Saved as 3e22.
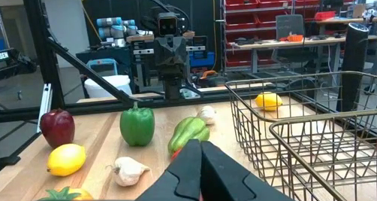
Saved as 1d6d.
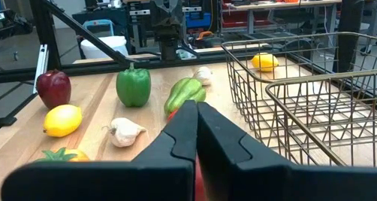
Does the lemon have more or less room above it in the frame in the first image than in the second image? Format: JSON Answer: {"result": "more"}
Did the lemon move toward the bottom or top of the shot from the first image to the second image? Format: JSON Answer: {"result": "top"}
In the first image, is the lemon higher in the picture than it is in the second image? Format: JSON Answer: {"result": "no"}
